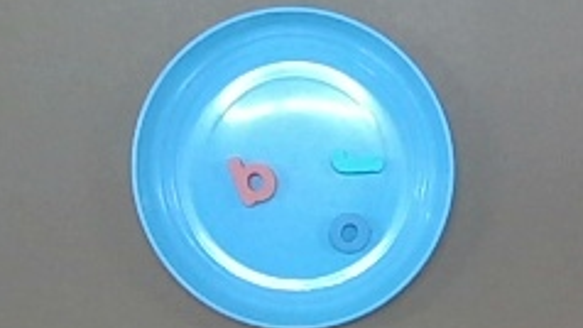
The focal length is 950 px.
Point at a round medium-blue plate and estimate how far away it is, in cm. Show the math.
Position in the image: (292, 170)
Edge pixels: (178, 54), (408, 284)
Size in the image = sqrt((408 - 178)^2 + (284 - 54)^2) = 325 px
Real size: about 19.9 cm
Depth = focal length * real size / size in the image = 950 * 19.9 / 325 = 58.2 cm
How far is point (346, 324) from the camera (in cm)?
62.0
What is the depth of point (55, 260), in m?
0.607
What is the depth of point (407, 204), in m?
0.602
